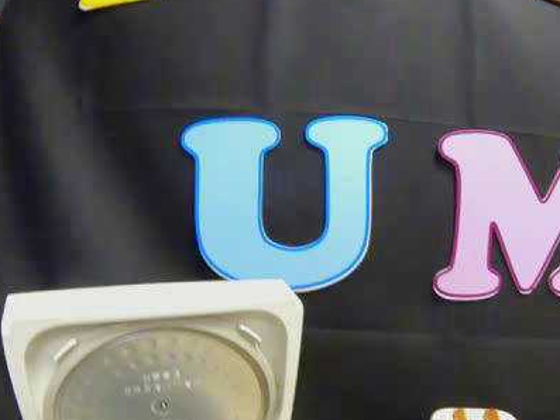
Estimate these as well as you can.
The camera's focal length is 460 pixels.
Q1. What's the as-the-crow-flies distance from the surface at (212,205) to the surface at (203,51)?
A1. Around 0.305 metres

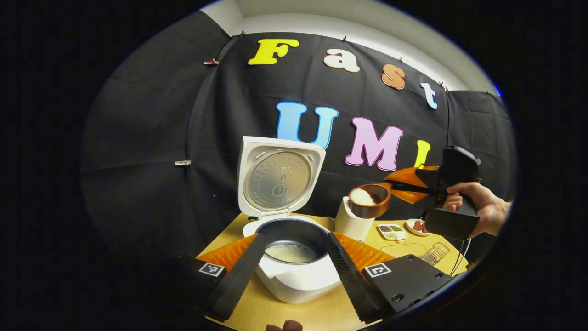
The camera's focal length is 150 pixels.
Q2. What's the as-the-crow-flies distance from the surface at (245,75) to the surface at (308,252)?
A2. Around 1.012 metres

